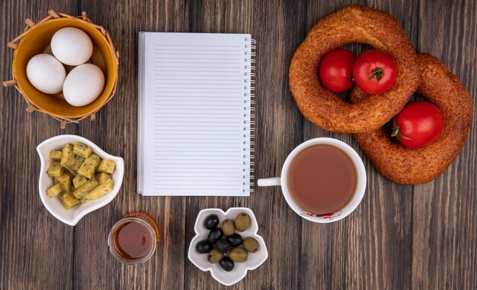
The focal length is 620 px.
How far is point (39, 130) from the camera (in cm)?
83.1
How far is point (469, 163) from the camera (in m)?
0.85
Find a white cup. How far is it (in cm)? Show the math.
Position in the image: (331, 214)
Edges: (257, 182), (366, 181)
Size in pixels = √((366 - 257)² + (182 - 181)²) = 109 px
Actual size ≈ 13.5 cm
Depth = focal length × actual size / size in pixels = 620 × 13.5 / 109 = 76.8 cm
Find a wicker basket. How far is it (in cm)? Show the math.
Position in the image: (41, 45)
Edges: (26, 20), (100, 107)
Size in pixels = √((100 - 26)² + (107 - 20)²) = 114 px
Actual size ≈ 14.0 cm
Depth = focal length × actual size / size in pixels = 620 × 14.0 / 114 = 76.1 cm
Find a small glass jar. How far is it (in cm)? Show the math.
Position in the image: (133, 238)
Edges: (117, 259), (150, 216)
Size in pixels = √((150 - 117)² + (259 - 216)²) = 54 px
Actual size ≈ 6.9 cm
Depth = focal length × actual size / size in pixels = 620 × 6.9 / 54 = 79.2 cm
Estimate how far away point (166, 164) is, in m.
0.83
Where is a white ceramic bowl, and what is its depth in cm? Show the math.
Position in the image: (49, 181)
Edges: (48, 139), (92, 211)
Size in pixels = √((92 - 48)² + (211 - 139)²) = 84 px
Actual size ≈ 10.5 cm
Depth = focal length × actual size / size in pixels = 620 × 10.5 / 84 = 77.5 cm
